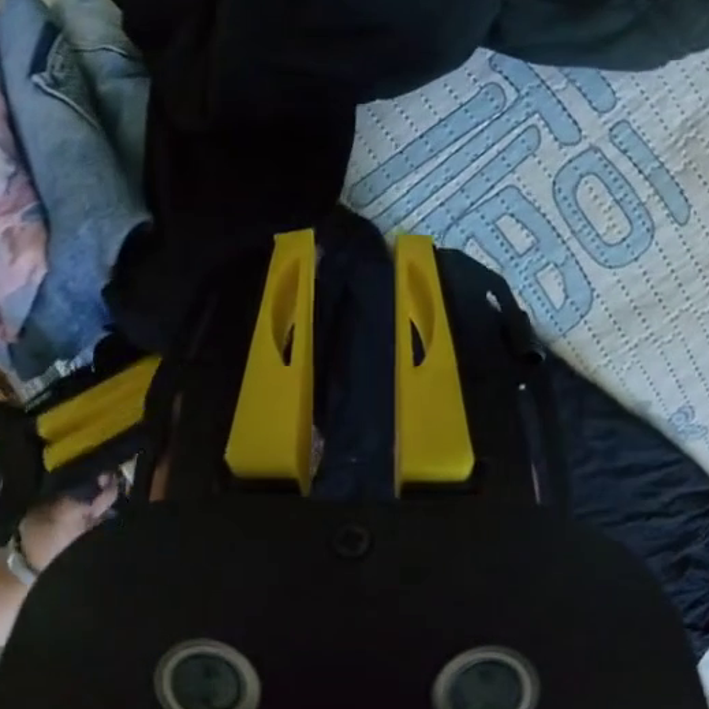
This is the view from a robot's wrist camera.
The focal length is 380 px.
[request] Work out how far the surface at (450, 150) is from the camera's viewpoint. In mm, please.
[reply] 176 mm, roughly.
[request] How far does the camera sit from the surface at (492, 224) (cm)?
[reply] It's about 18.4 cm away.
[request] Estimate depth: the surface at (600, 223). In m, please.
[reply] Somewhere near 0.163 m.
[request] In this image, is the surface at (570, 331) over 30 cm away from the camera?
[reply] No
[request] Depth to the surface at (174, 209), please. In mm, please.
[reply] Close to 186 mm.
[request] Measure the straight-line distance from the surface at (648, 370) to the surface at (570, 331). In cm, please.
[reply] Approximately 5.4 cm.
